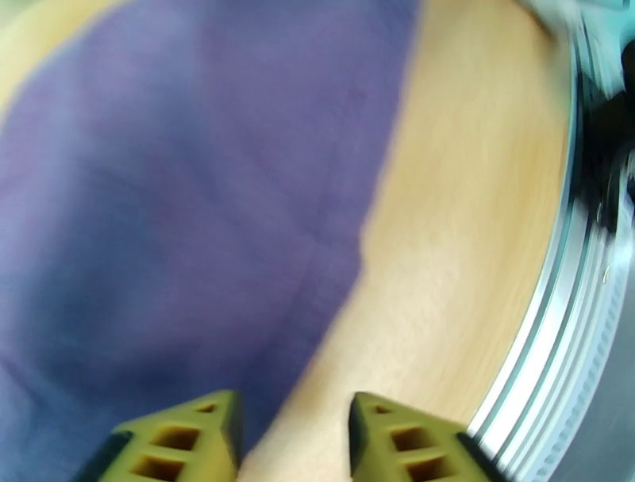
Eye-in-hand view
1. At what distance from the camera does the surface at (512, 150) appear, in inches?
6.9 inches
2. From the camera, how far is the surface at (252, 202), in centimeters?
15.4 centimeters
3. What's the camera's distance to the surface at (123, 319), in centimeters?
14.0 centimeters
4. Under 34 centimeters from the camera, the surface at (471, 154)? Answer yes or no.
yes
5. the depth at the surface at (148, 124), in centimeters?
15.6 centimeters
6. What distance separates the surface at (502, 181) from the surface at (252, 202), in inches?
5.8 inches
